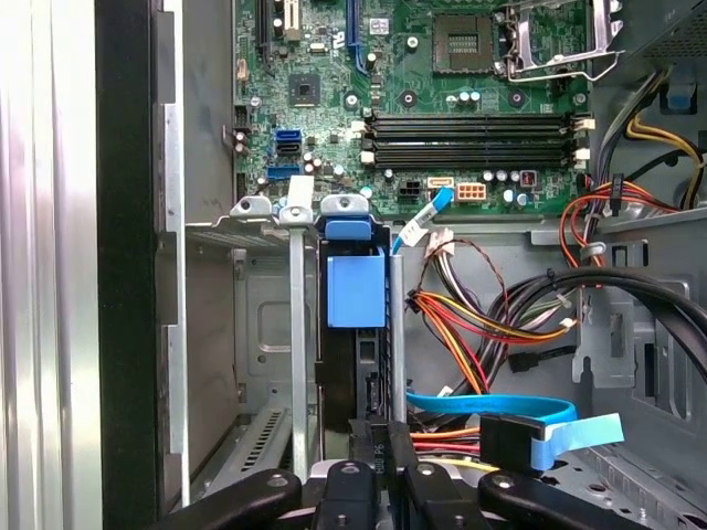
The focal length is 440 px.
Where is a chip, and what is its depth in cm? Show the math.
Location: (462, 38)
Endpoints: (433, 44), (493, 44)
Size in the image = 493 - 433 = 60 px
Physical size: about 4.1 cm
Depth = focal length * physical size / size in the image = 440 * 4.1 / 60 = 30.1 cm
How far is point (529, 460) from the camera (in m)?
0.109
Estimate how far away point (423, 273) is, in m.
0.307
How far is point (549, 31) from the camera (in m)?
0.301
